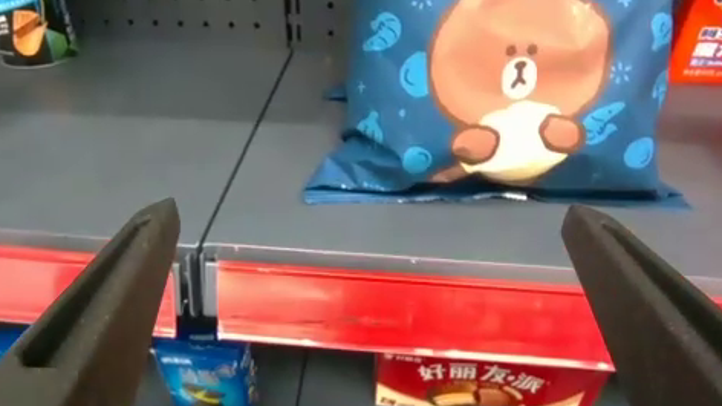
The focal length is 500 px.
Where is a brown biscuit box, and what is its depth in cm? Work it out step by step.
Location: (516, 392)
Endpoints: (376, 382), (594, 399)
Apparent size = √((594 - 376)² + (399 - 382)²) = 219 px
Physical size ≈ 27.0 cm
Distance from the camera = focal length · physical size / apparent size = 500 · 27.0 / 219 = 61.6 cm
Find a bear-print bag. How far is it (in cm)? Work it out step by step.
Location: (505, 88)
Endpoints: (347, 80), (666, 80)
Apparent size = 666 - 347 = 319 px
Physical size ≈ 16.5 cm
Distance from the camera = focal length · physical size / apparent size = 500 · 16.5 / 319 = 25.9 cm
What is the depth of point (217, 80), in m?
0.42
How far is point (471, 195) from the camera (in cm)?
29.1
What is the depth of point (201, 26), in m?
0.48
